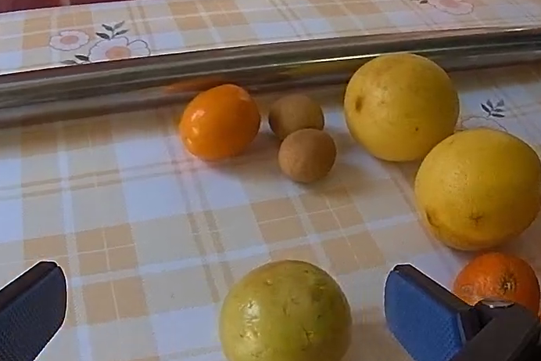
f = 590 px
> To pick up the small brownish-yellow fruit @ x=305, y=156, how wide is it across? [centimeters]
approx. 2.8 centimeters
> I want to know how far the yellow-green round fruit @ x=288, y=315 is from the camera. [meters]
approx. 0.184 meters
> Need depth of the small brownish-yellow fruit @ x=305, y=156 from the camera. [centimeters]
approx. 27.5 centimeters
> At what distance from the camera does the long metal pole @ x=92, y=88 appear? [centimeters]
approx. 30.3 centimeters
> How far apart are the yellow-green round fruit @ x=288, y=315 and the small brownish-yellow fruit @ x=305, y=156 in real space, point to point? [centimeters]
approx. 10.4 centimeters
